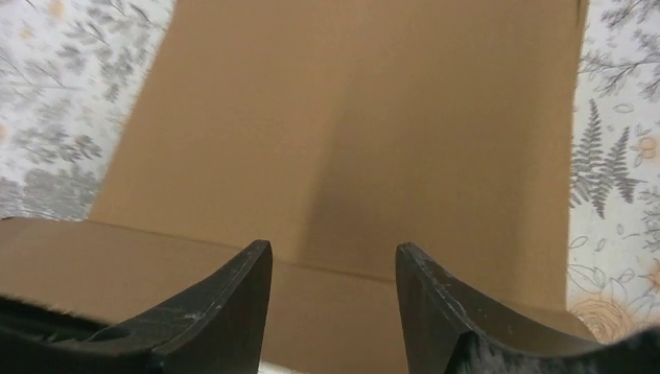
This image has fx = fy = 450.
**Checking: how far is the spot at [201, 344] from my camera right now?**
7.5 cm

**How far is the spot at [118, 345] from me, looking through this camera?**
6.4 cm

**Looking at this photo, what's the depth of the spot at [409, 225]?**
22.6 cm

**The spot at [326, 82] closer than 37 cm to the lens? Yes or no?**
yes

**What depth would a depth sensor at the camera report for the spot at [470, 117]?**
24.4 cm

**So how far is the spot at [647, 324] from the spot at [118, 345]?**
32.1 cm

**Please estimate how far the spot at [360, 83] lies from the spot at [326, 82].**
2.0 cm

